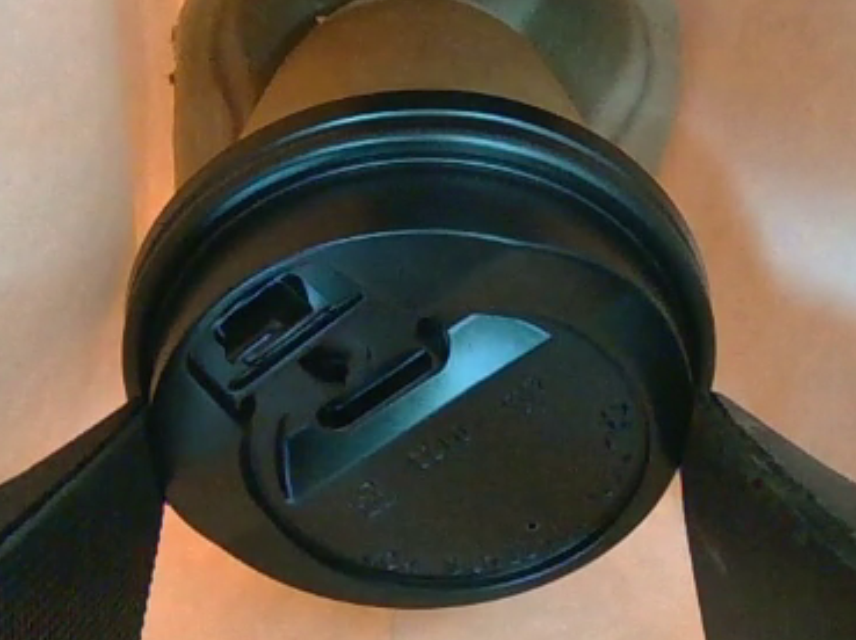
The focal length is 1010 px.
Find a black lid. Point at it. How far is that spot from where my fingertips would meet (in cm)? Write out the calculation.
Where the fingertips would meet: at (426, 418), depth ≈ 14.9 cm
Black lid: at (421, 344), depth ≈ 13.1 cm
Ahead = object depth - fingertip depth = 13.1 - 14.9 = -1.8 cm
Right of the fingertips ≈ -0.1 cm
Down from the fingertips ≈ -1.2 cm
Distance = √(ahead² + right² + down²) = √((-1.8)² + (-0.1)² + (-1.2)²) = 2.2 cm
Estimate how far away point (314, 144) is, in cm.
13.0
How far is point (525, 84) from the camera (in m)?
0.155
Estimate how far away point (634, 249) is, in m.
0.134
